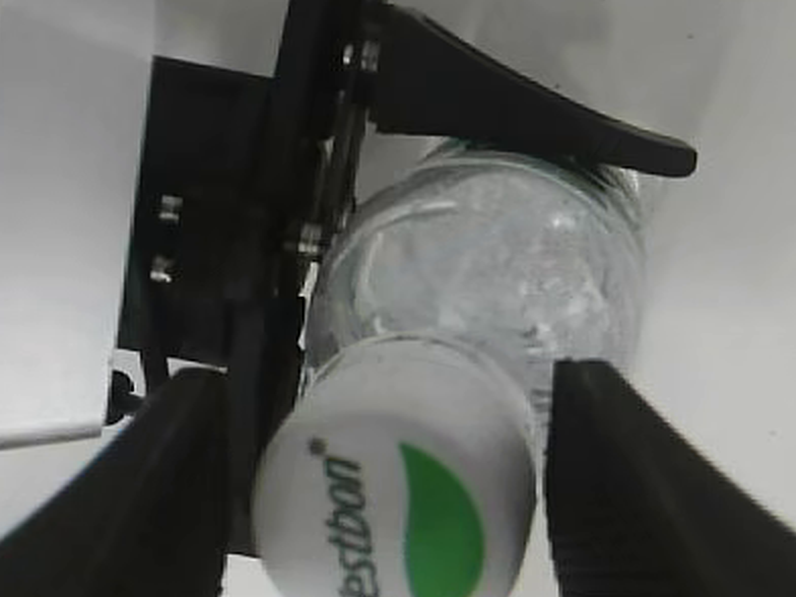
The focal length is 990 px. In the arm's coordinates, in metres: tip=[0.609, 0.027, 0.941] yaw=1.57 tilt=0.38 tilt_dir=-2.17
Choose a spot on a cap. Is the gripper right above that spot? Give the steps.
Cap: pixel (394, 526)
Spot straight below the gripper: (389, 437)
Error right in the picture ~ 0.005 m
Error up in the picture ~ -0.003 m
Picture right, in the arm's axes = (cos(yaw), sin(yaw)) = (cos(1.57), sin(1.57)) = (0.001, 1.000)
Picture up, in the arm's axes = (-sin(yaw), cos(yaw)) = (-1.000, 0.001)
Move = error right * picture right + error up * picture up = 0.005 * (0.001, 1.000) + (-0.003) * (-1.000, 0.001) = (0.003, 0.005) m
Target = tip + move = (0.609, 0.027) + (0.003, 0.005) = (0.612, 0.032) m
Distance to move = sqrt(0.003**2 + 0.005**2) = 0.006 m
Lined up (within 0.02 m)? 0.006 < 0.02, so yes
